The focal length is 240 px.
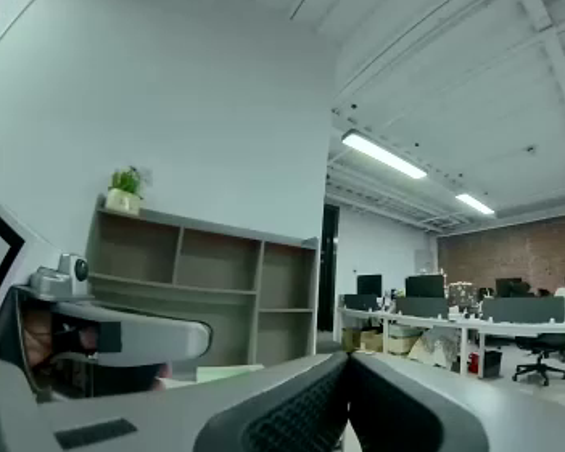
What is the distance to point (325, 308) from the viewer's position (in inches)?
160.60

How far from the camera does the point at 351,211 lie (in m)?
4.65

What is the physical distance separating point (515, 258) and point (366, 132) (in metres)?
4.11

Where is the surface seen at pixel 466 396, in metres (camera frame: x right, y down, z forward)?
(0.051, 0.053, 0.049)

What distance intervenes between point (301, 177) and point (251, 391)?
1.26 metres

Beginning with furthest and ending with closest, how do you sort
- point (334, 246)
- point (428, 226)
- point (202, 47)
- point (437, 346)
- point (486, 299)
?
point (428, 226) → point (334, 246) → point (437, 346) → point (486, 299) → point (202, 47)

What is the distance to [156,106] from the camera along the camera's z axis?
105.2cm

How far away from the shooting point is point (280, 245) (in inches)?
41.37

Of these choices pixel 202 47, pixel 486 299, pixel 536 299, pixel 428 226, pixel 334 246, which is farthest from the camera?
pixel 428 226

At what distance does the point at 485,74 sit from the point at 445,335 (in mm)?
2982

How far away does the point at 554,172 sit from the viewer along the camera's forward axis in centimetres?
218.4

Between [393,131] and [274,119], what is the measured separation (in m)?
1.86

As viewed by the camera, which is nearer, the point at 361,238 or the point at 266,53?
the point at 266,53

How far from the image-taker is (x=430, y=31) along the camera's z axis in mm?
1272

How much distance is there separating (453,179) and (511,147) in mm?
1135

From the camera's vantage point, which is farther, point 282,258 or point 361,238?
point 361,238

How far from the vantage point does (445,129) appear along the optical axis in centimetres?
224.0

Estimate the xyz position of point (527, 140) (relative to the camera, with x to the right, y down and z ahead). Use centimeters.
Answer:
(286.3, -110.1, 188.6)

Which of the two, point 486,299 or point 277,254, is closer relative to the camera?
point 277,254

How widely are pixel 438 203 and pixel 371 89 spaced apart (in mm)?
3279

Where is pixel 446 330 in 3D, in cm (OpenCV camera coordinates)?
(201.8, 137.1, 245.9)

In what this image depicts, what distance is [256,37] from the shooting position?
1.33m

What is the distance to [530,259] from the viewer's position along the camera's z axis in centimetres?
309.7
